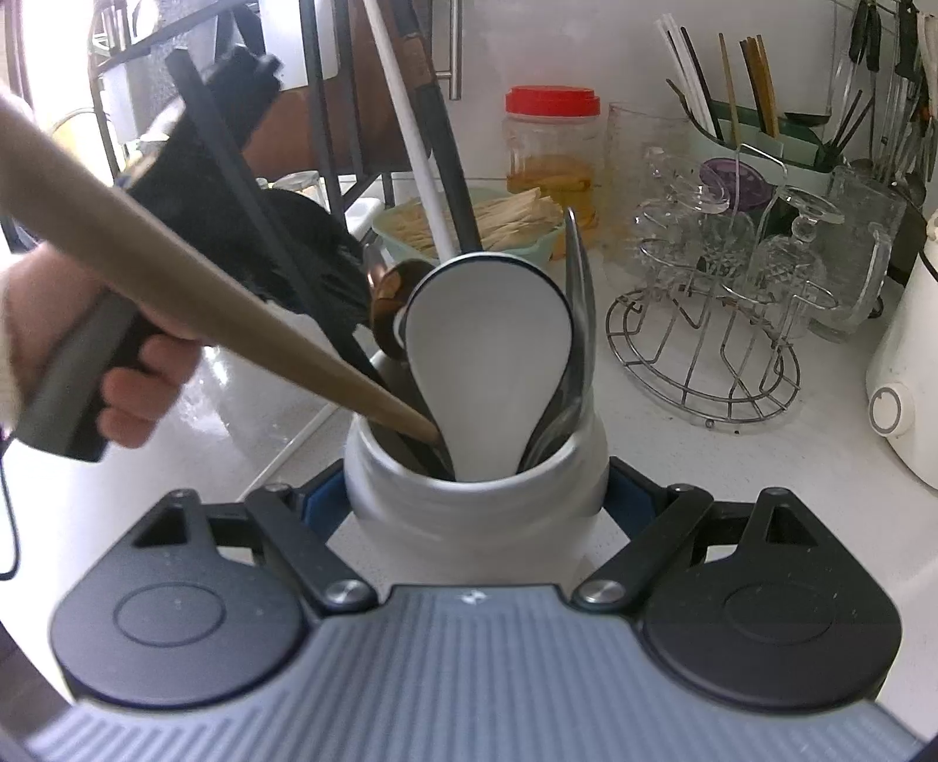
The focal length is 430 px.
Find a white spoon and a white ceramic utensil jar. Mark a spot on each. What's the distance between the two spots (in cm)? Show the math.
White spoon: at (490, 326), depth ≈ 9.6 cm
White ceramic utensil jar: at (522, 527), depth ≈ 9.1 cm
Difference across the image ≈ 4.5 cm
Depth difference = 9.6 − 9.1 = 0.5 cm
Total distance = √(difference across the image² + depth difference²) = √(4.5² + 0.5²) = 4.5 cm
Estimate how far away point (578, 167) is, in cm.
38.6
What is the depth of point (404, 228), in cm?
37.5
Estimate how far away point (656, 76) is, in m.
0.37
